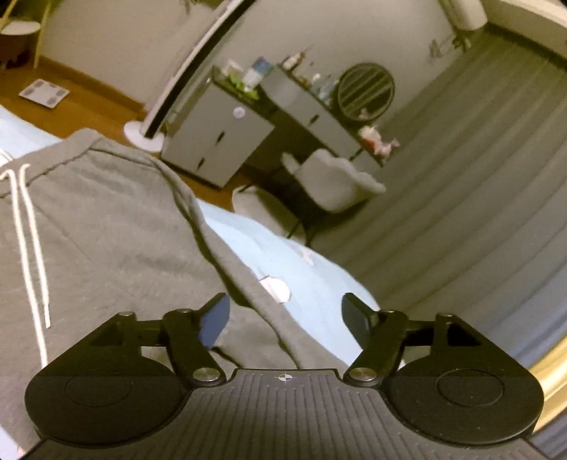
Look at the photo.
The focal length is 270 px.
Q1. From where this photo was taken, how far away is the point at (96, 282)?
A1. The camera is 202 mm from the point at (96, 282).

Q2. Which one's further back, the point at (220, 92) or the point at (404, 73)?
A2. The point at (404, 73) lies farther out.

Q3. does the camera sit more than 2000 mm from the point at (180, 147)
(yes/no)
A3. No

Q4. Please tell me the depth of the point at (204, 96) as seen from the camera.
A4. About 1018 mm from the camera.

Q5. Are the camera and the point at (493, 147) separated by more than 2000 mm? (yes/no)
A5. No

Q6. What is the direct line distance between the point at (180, 147) and the point at (220, 92)?
A6. Best guess: 326 mm.

